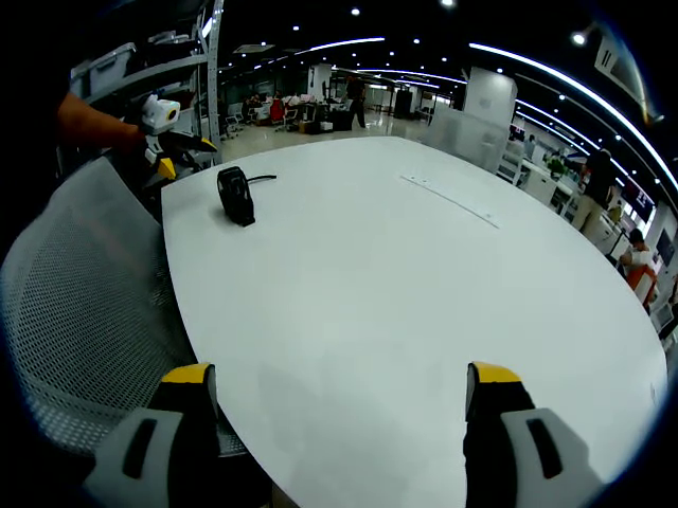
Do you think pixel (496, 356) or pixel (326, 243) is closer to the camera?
pixel (496, 356)
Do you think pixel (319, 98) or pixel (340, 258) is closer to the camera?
pixel (340, 258)
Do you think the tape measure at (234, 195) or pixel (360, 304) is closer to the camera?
pixel (360, 304)
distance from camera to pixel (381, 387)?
roughly 18 centimeters
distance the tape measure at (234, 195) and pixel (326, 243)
roughly 18 centimeters
